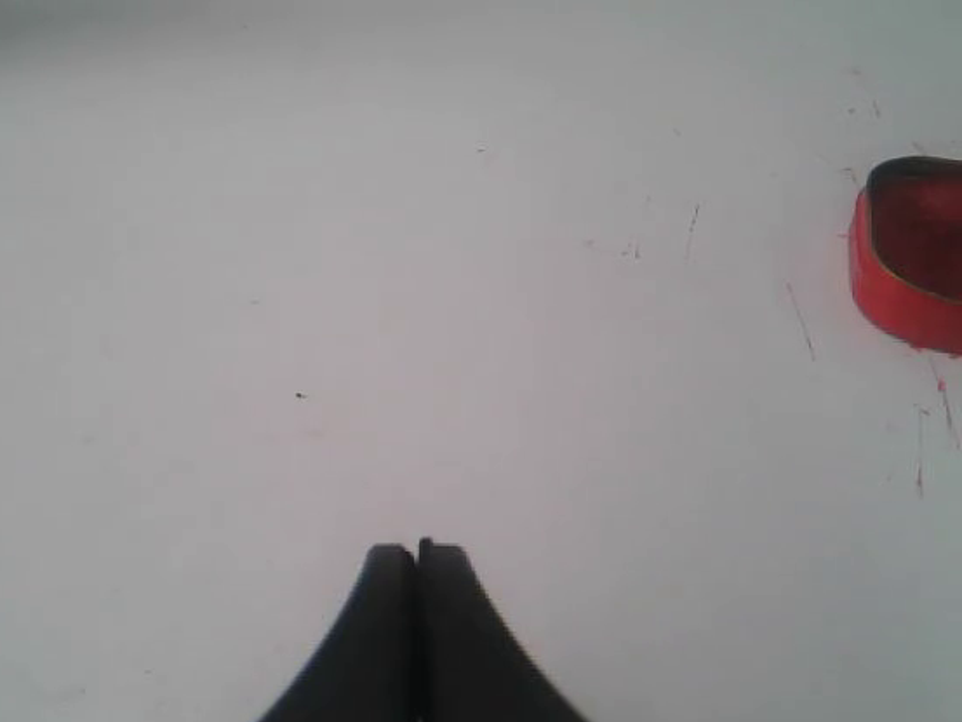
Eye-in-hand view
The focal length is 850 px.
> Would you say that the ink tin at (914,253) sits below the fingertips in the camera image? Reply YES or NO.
NO.
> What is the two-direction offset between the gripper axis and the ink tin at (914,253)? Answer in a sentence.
Go 18.7 centimetres right and 0.3 centimetres up.
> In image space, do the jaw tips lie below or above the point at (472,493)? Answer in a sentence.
The jaw tips appear below the point at (472,493) in the picture.
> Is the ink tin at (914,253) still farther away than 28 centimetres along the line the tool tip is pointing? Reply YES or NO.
NO.
